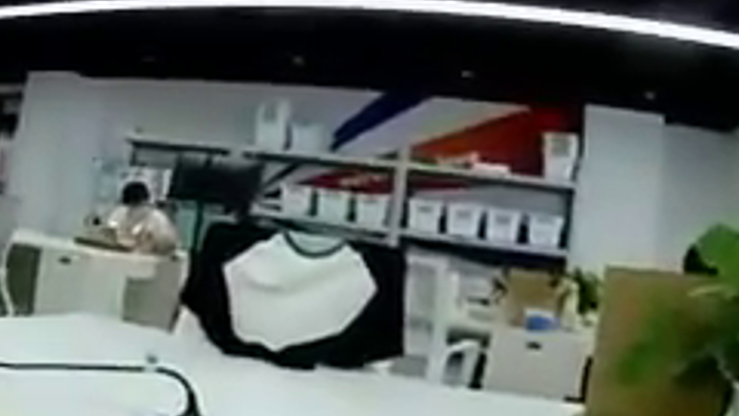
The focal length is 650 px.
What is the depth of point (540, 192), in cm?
504.0
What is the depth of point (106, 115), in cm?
599.8
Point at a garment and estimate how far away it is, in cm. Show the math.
Location: (284, 297)
Opposite edges: (188, 283), (401, 316)
Size in pixels = sqrt((401 - 188)^2 + (316 - 283)^2) = 216 px
True size ≈ 45.4 cm
Depth = focal length * true size / size in pixels = 650 * 45.4 / 216 = 136.6 cm
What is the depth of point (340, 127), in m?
5.558
